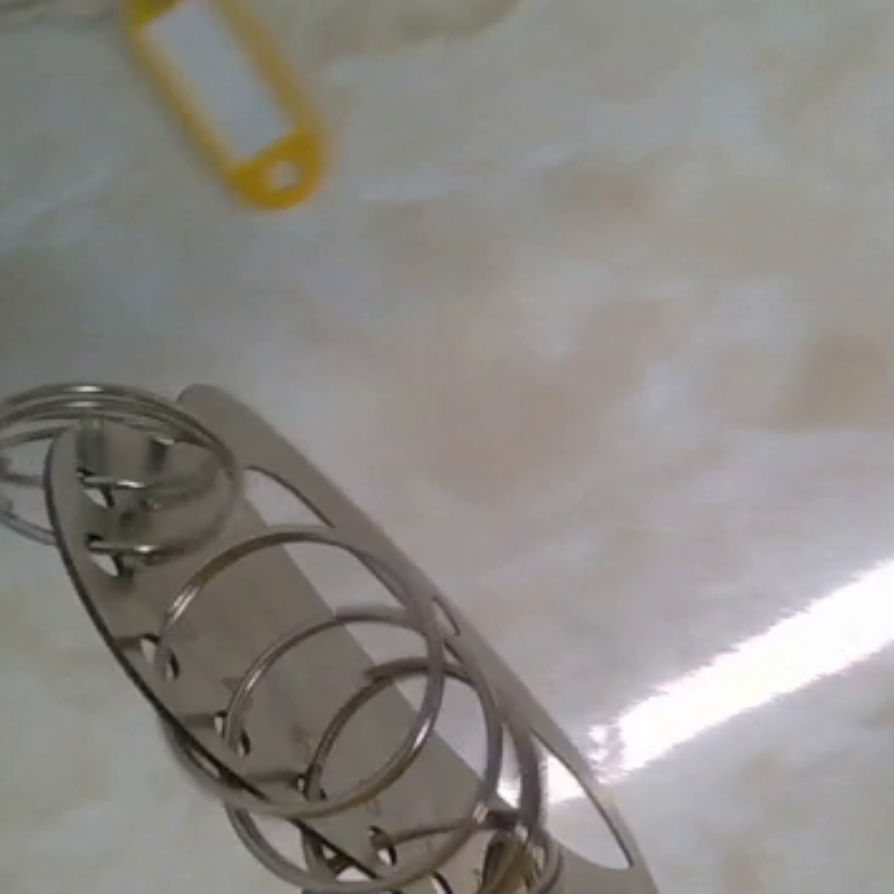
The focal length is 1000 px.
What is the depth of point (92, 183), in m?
0.199
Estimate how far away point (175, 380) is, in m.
0.208
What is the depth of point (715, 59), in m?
0.208
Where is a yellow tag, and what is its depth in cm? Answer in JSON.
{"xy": [208, 49], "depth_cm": 19.4}
